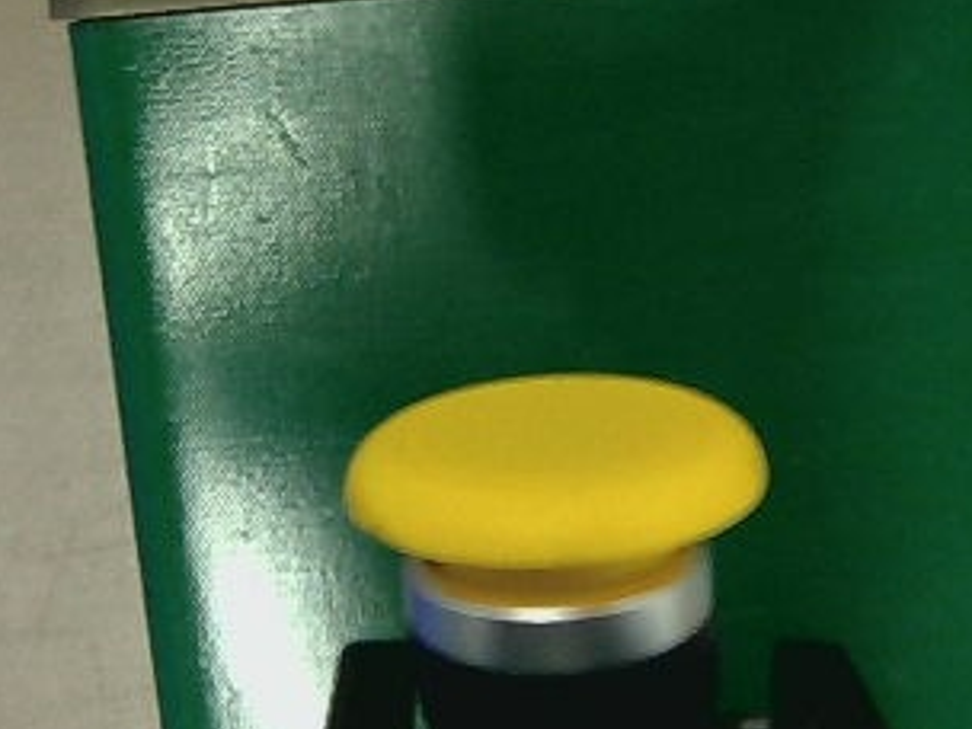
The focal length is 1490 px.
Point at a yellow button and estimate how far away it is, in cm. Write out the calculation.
Location: (538, 474)
Edge pixels: (354, 463), (766, 483)
Size in the image = √((766 - 354)² + (483 - 463)²) = 412 px
True size ≈ 4.3 cm
Depth = focal length × true size / size in the image = 1490 × 4.3 / 412 = 15.6 cm
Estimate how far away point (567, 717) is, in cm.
14.0
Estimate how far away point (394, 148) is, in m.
0.243
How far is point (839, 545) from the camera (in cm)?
25.6
